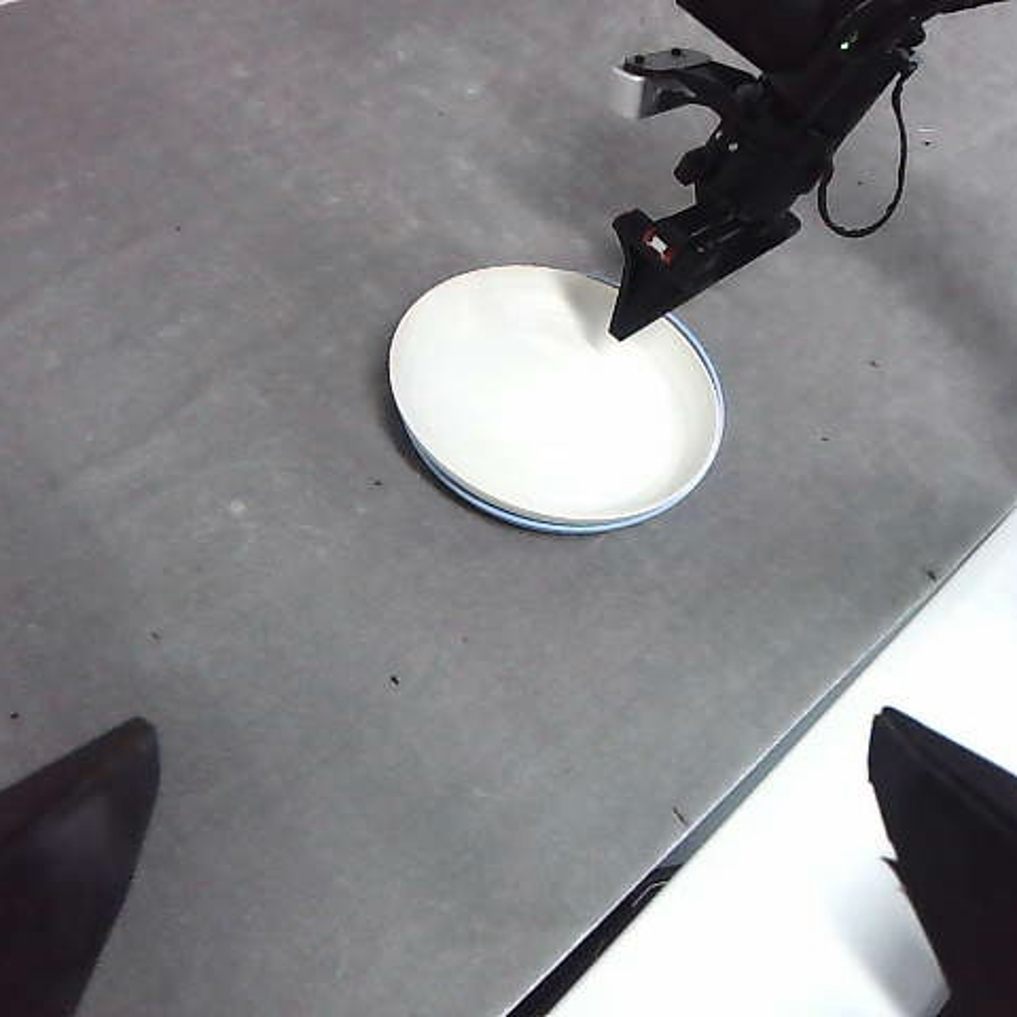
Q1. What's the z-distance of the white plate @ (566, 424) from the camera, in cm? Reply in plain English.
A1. The depth of the white plate @ (566, 424) is 58.1 cm.

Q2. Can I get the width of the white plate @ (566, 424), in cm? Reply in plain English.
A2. The white plate @ (566, 424) is roughly 20.2 cm across.

